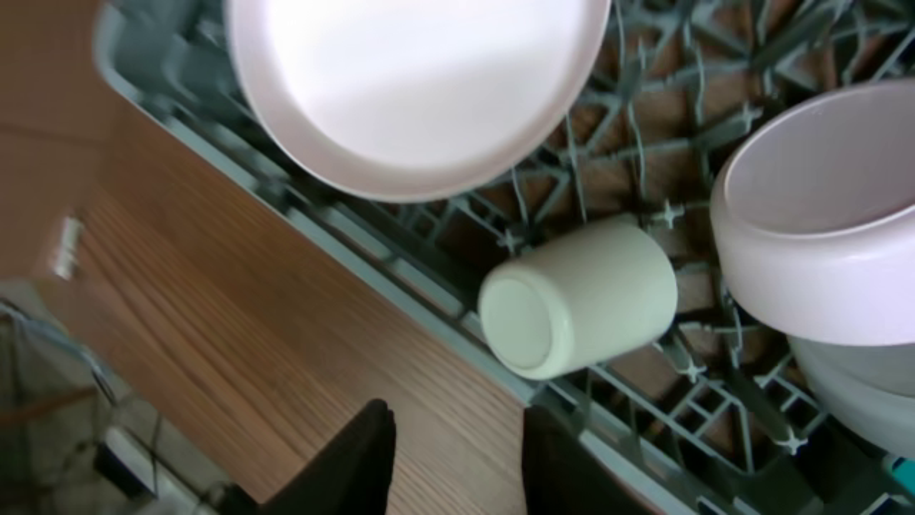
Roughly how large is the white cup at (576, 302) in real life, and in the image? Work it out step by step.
Physical size: about 10.1 cm
Opposite edges: (489, 341), (668, 262)
Size in pixels = sqrt((668 - 489)^2 + (341 - 262)^2) = 196 px
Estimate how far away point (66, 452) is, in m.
1.583
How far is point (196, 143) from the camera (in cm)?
26.3
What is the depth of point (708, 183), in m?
0.277
